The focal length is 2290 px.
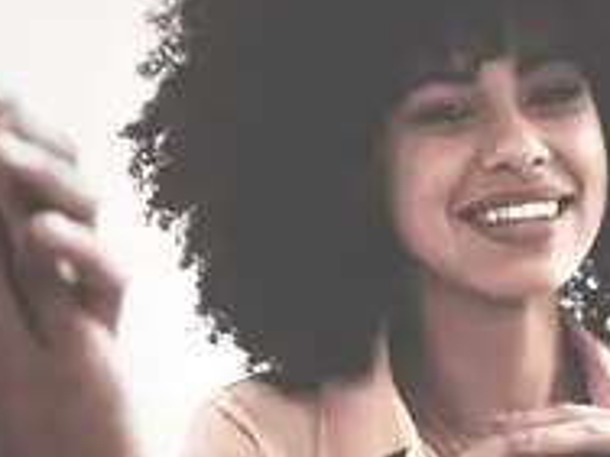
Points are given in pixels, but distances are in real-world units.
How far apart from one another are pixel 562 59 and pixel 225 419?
431 mm

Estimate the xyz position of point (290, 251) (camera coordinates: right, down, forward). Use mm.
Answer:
(-11, 18, 1775)

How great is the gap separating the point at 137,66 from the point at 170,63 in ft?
0.12

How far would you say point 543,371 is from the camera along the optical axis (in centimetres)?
189

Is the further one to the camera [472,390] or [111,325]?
[472,390]

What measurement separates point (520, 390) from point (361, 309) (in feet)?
0.52

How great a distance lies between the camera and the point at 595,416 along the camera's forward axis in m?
1.92

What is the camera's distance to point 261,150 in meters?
1.76

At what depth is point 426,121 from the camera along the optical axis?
1.83 metres

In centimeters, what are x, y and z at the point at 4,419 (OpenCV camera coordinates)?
(-19, 12, 142)

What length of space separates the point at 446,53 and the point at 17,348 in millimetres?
552

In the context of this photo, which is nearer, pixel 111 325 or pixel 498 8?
pixel 111 325

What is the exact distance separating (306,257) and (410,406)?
0.48ft

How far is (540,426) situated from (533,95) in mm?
268

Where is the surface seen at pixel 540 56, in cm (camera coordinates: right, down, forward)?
(19, -14, 188)

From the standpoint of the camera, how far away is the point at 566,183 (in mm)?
1878

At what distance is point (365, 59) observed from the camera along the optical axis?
71.3 inches

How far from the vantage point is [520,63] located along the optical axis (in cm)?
187

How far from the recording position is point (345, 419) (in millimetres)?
1784

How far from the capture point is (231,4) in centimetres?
172
